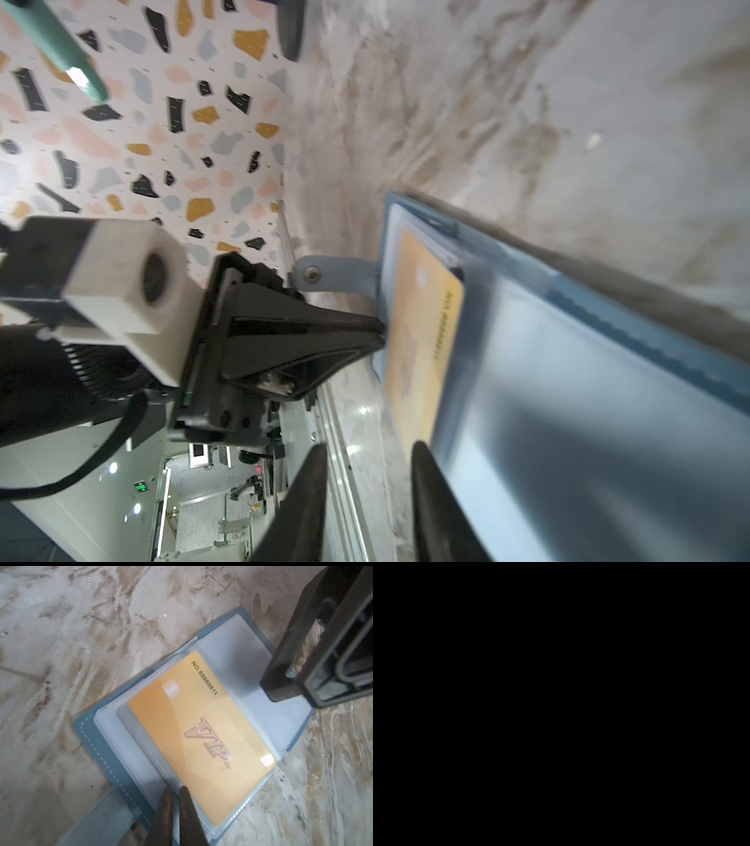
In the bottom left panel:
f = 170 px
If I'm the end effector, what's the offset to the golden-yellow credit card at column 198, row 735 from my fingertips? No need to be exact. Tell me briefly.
About 0.02 m right, 0.02 m up and 0.02 m forward.

